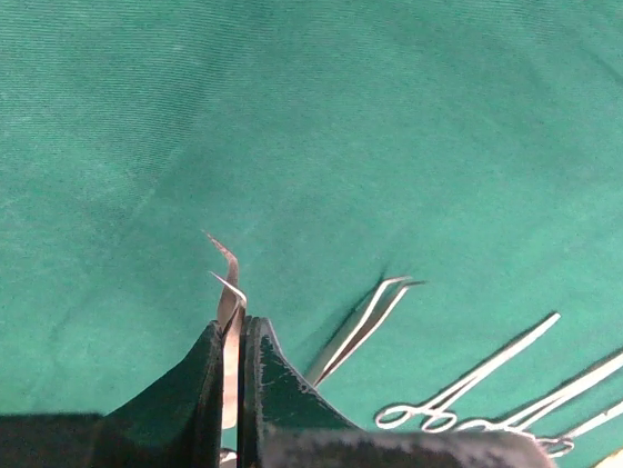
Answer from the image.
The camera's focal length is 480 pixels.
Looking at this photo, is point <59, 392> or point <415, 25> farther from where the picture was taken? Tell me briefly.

It would be point <59, 392>.

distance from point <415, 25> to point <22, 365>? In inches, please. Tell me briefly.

8.3 in or so.

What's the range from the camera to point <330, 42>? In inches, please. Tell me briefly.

5.3 in, roughly.

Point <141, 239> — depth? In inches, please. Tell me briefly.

6.6 in, roughly.

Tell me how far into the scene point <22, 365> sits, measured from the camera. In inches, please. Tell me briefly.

Around 8.0 in.

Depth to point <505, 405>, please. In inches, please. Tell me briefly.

Its depth is about 12.7 in.

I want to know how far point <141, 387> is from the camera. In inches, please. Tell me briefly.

It's roughly 9.2 in from the lens.

